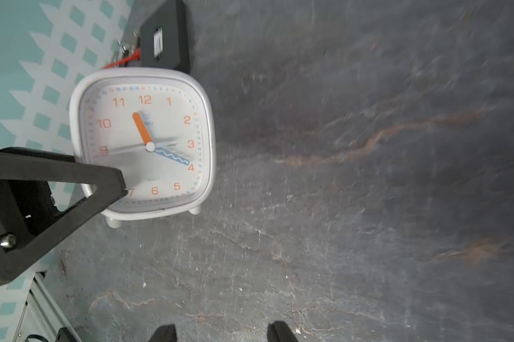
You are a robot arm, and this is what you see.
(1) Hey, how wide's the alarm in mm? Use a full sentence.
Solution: The true width of the alarm is 98 millimeters.
